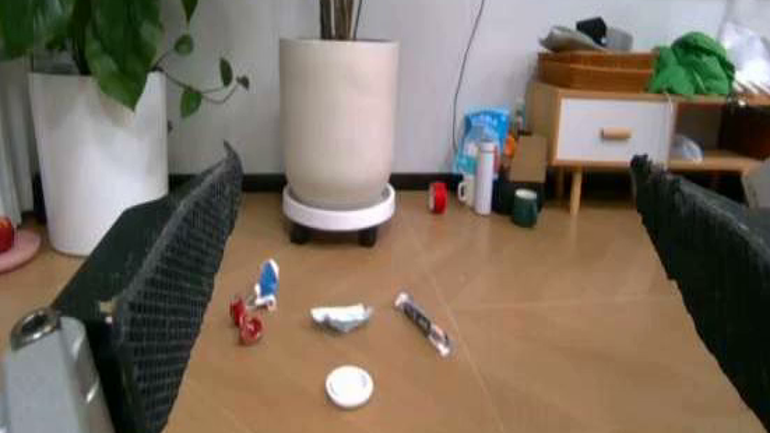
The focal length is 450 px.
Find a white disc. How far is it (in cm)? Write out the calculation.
Location: (350, 383)
Edges: (329, 396), (369, 376)
Apparent size = √((369 − 329)² + (396 − 376)²) = 45 px
Real size ≈ 8.7 cm
Depth = focal length × real size / apparent size = 450 × 8.7 / 45 = 87.0 cm
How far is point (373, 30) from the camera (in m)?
1.872
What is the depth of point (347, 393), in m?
0.894
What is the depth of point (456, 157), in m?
1.911
